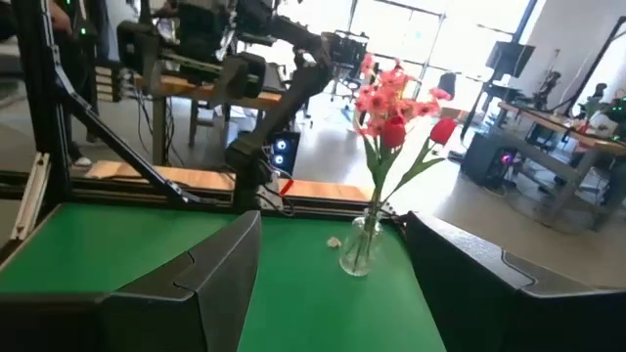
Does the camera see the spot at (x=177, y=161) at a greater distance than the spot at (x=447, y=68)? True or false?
False
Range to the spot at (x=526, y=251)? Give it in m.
The camera is 2.45 m from the spot at (x=526, y=251).
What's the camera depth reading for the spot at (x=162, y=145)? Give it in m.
The camera is 1.73 m from the spot at (x=162, y=145).
